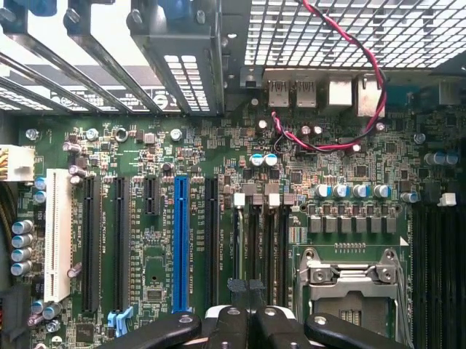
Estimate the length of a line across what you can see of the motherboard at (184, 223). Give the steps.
Real size ≈ 26.8 cm
Opposite edges: (21, 226), (412, 220)
Size in the image = √((412 - 21)² + (226 - 220)²) = 391 px
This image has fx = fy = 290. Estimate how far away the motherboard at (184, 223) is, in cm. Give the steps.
Depth = focal length × real size / size in the image = 290 × 26.8 / 391 = 19.9 cm
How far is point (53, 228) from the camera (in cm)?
18.4
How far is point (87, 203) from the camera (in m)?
0.190
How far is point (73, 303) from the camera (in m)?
0.196
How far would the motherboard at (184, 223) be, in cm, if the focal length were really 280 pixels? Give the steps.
Depth = focal length × real size / size in the image = 280 × 26.8 / 391 = 19.2 cm
